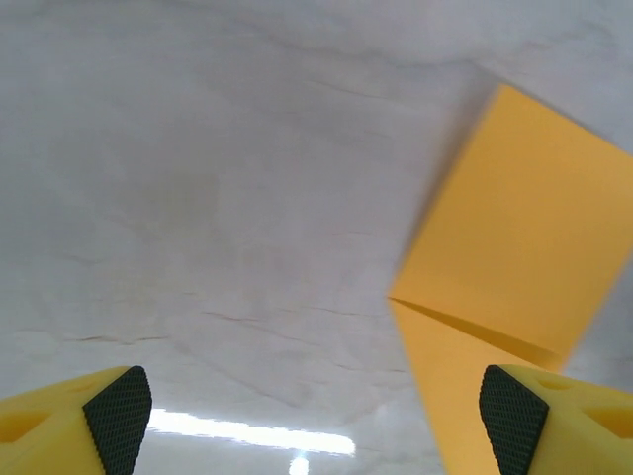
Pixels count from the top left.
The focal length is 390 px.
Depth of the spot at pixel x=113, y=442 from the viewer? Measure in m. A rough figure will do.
0.08 m

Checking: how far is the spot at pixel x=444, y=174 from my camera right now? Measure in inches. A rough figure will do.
7 in

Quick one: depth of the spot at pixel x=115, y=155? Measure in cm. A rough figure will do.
13 cm

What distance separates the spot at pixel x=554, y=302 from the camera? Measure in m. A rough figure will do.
0.20 m

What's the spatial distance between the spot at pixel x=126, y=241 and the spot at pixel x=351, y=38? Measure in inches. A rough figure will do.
5 in

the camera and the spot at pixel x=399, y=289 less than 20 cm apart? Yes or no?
Yes

